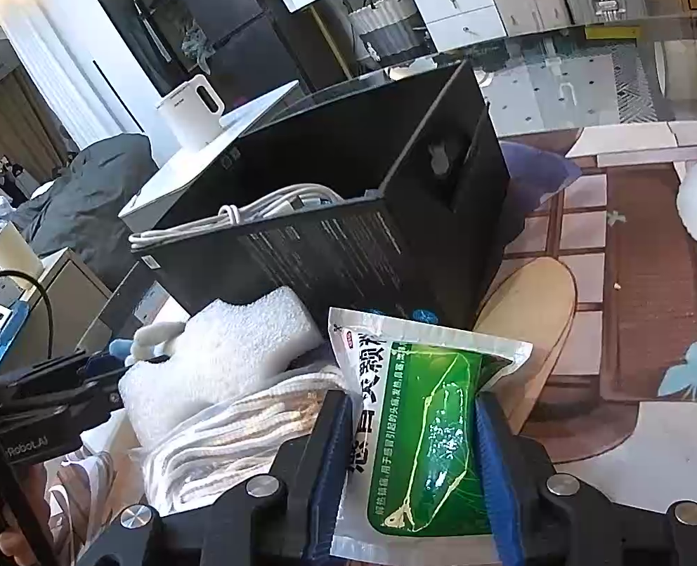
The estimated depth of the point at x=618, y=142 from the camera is twenty-one centimetres.
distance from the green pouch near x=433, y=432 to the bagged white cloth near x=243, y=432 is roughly seven centimetres
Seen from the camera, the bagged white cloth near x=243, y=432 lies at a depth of fifteen centimetres.
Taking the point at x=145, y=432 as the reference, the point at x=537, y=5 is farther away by one hundred twenty-four centimetres.
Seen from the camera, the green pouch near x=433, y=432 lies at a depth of ten centimetres.
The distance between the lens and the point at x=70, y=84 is two hundred eighty-two centimetres.
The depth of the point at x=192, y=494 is thirteen centimetres.
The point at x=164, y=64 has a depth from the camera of two hundred fifty-eight centimetres.
